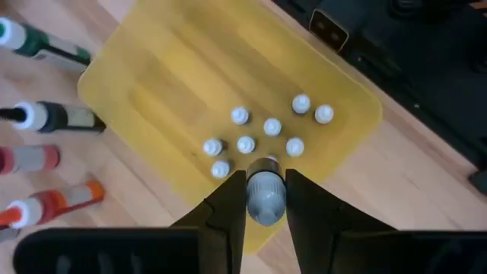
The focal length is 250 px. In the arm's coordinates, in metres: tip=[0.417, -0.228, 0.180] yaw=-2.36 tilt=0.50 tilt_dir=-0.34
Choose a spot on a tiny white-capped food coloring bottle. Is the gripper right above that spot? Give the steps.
Tiny white-capped food coloring bottle: at (265, 193)
Spot straight below the gripper: (268, 182)
Offset right in the image ~ 0.001 m
Offset up in the image ~ -0.004 m
Image right, in the arm's axes = (cos(yaw), sin(yaw)) = (cos(-2.36), sin(-2.36)) = (-0.710, -0.704)
Image up, in the arm's axes = (-sin(yaw), cos(yaw)) = (0.704, -0.710)
Move = offset right * image right + offset up * image up = 0.001 * (-0.710, -0.704) + (-0.004) * (0.704, -0.710) = (-0.004, 0.002) m
Goal = tip + move = (0.417, -0.228) + (-0.004, 0.002) = (0.413, -0.226) m
Length of the move = sqrt((-0.004)**2 + 0.002**2) = 0.004 m
Lined up (within 0.02 m)? 0.004 < 0.02, so yes
